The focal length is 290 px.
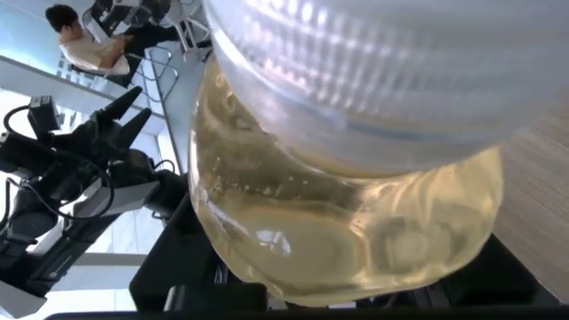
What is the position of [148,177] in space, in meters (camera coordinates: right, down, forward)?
(-0.252, 0.035, 0.537)

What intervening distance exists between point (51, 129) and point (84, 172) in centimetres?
8.2

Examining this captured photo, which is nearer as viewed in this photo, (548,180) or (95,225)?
(548,180)

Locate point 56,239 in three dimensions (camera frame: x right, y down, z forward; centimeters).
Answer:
(-40.8, 14.6, 51.7)

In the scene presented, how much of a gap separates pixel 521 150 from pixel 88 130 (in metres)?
0.619

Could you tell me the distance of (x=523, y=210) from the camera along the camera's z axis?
1.075ft

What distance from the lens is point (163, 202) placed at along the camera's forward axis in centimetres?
57.4

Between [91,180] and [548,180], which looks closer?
[548,180]

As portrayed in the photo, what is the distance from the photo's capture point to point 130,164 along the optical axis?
513 millimetres

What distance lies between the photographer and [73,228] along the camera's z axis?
20.05 inches

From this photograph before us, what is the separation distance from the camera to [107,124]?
19.37 inches

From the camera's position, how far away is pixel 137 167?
0.521 meters

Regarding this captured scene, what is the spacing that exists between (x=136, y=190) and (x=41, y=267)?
0.725ft

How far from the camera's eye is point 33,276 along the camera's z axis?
521 mm

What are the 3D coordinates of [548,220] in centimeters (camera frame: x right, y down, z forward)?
(28.3, 6.6, 31.1)

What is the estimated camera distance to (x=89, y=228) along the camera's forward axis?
1.709ft

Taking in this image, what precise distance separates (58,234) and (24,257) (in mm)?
77

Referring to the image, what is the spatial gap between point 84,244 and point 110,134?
0.717 feet

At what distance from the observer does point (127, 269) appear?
7.292 feet

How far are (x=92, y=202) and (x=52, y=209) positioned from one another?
6.1cm

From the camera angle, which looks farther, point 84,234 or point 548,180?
point 84,234
